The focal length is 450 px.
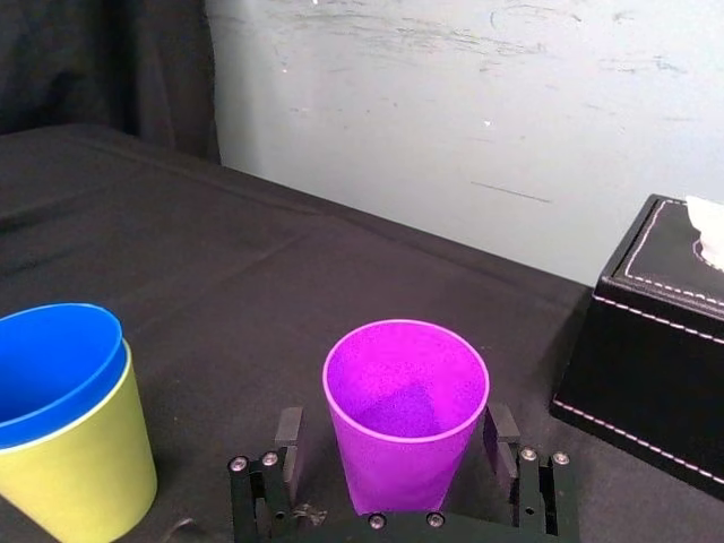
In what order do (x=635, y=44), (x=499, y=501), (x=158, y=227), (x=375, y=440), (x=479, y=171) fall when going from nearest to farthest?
(x=375, y=440) → (x=499, y=501) → (x=158, y=227) → (x=635, y=44) → (x=479, y=171)

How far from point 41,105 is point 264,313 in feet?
2.111

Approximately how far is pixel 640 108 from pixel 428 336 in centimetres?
46.7

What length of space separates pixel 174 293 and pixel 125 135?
47.0 centimetres

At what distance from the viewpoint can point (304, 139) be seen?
2.767ft

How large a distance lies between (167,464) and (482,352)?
199mm

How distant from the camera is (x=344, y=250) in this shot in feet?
1.333

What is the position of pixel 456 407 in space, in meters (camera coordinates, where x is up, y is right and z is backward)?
(-0.058, 0.040, -0.199)

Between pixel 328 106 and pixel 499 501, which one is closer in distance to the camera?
pixel 499 501

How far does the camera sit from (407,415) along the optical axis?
22.1cm

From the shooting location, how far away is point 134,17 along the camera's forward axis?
0.729 metres

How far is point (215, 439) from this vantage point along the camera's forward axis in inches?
9.43

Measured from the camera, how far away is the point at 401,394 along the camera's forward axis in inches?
8.48

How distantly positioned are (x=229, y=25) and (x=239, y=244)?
24.89 inches

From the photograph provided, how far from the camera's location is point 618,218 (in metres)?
0.562

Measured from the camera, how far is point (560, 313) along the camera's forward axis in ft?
1.092

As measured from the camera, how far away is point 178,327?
316 millimetres

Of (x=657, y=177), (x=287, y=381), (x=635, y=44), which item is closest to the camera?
(x=287, y=381)

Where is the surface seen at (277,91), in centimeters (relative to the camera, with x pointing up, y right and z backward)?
(35.2, -16.6, -83.2)

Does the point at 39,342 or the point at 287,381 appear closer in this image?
the point at 39,342

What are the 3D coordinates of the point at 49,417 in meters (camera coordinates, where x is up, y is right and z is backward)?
(-0.045, -0.102, -0.141)

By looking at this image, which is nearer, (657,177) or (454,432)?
(454,432)
